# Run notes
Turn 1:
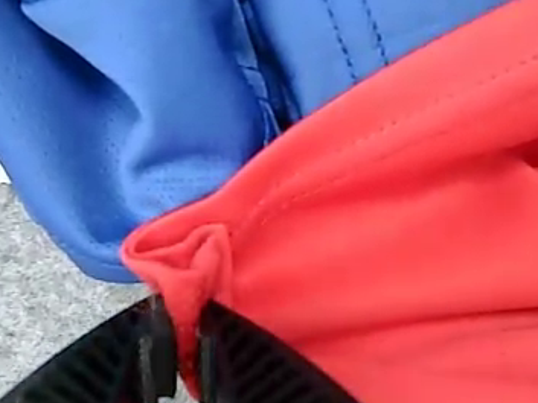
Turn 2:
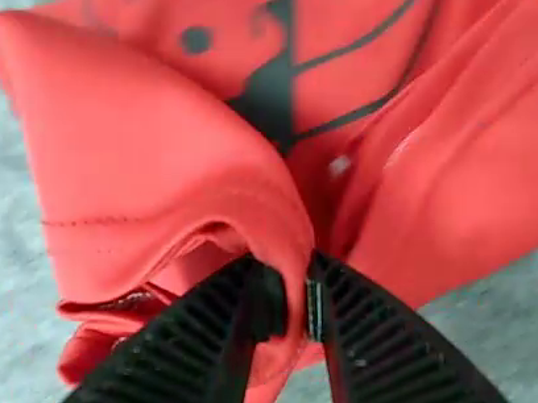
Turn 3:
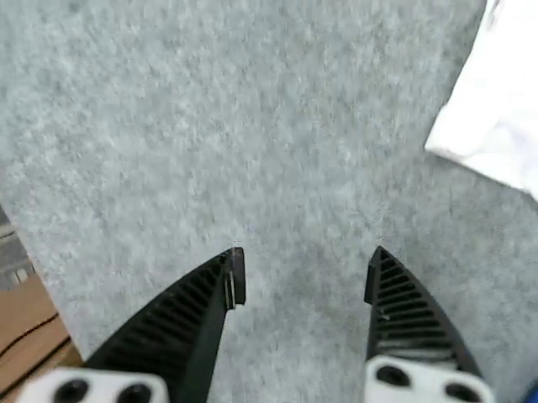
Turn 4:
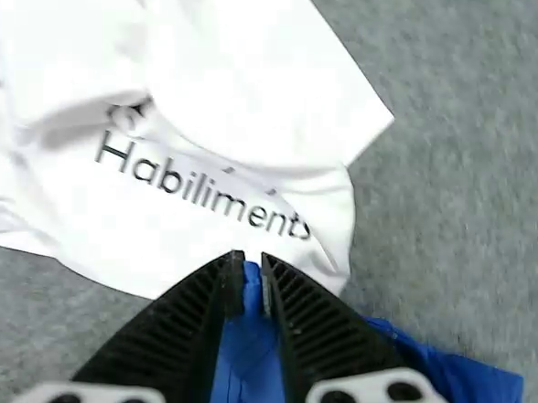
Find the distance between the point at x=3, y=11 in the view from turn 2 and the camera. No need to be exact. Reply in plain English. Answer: It's 174 millimeters away.
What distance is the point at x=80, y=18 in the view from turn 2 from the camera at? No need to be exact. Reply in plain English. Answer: The camera is 177 millimeters from the point at x=80, y=18 in the view from turn 2.
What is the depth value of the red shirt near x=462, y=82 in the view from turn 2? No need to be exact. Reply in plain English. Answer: The depth is 174 millimeters.
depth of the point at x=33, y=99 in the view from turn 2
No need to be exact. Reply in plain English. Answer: 167 millimeters from the camera.
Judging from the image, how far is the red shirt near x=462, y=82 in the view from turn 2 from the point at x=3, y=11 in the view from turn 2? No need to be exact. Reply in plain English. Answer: Looks like 134 millimeters.
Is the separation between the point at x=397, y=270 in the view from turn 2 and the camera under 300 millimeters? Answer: Yes.
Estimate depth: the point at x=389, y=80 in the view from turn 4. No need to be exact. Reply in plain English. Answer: 285 millimeters or so.
